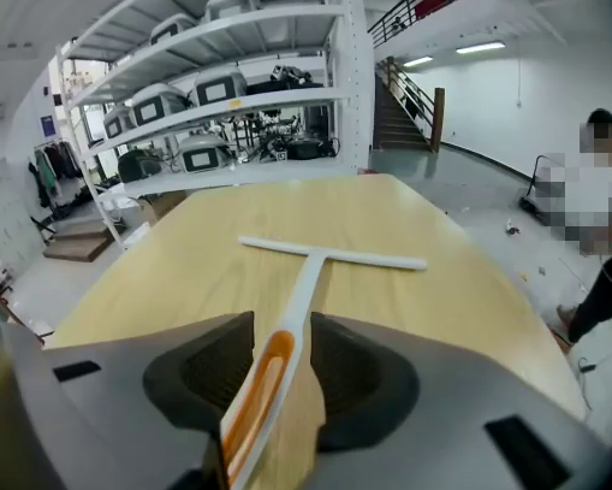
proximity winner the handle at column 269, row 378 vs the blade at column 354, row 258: the handle
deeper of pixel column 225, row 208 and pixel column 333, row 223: pixel column 225, row 208
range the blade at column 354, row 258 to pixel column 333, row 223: 96 mm
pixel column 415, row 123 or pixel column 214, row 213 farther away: pixel column 415, row 123
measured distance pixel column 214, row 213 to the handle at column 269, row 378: 339 mm
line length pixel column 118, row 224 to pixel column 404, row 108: 5910 mm
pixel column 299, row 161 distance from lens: 1103 mm
